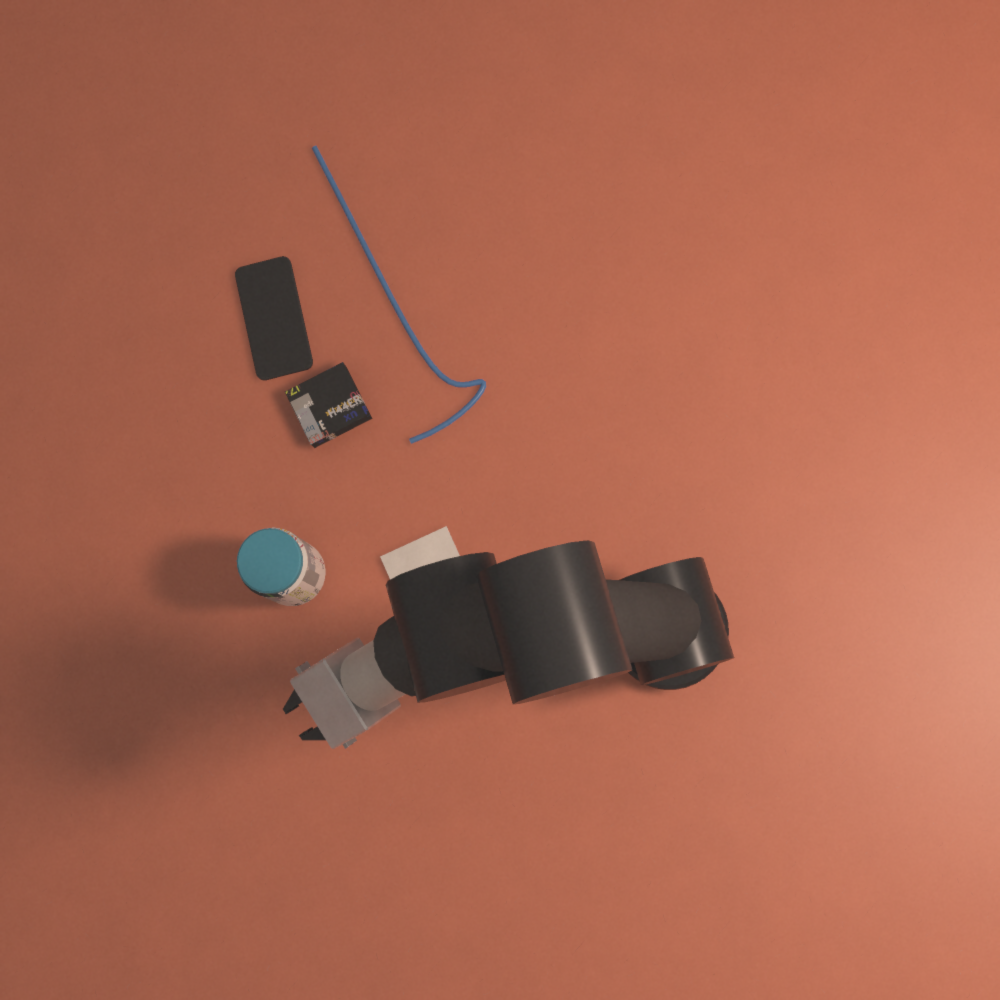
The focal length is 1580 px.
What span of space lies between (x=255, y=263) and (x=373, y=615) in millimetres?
446

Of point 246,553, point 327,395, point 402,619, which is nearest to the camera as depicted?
point 402,619

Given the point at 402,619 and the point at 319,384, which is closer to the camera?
the point at 402,619

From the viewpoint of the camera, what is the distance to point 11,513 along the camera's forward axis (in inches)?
73.70

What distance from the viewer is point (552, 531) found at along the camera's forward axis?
181.6 centimetres

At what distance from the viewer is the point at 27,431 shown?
1.886m

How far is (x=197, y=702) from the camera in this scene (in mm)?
1819

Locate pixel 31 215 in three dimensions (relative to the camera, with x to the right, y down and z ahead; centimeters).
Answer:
(-57.2, -34.7, 192.9)

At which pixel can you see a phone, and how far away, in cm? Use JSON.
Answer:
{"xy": [273, 318], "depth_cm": 187.5}

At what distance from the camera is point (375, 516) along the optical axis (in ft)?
6.023

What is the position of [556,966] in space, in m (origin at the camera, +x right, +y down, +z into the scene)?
(0.062, 0.514, 1.741)

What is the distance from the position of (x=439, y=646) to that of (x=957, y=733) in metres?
0.698

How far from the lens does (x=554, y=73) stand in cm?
190.3

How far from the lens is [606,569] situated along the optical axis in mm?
1804

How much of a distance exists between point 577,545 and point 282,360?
0.717 metres

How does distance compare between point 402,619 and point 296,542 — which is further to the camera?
point 296,542

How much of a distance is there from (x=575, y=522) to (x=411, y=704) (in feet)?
0.917

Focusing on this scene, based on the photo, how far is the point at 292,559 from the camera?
170.3cm

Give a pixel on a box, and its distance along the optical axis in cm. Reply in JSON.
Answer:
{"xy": [328, 405], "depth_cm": 183.5}
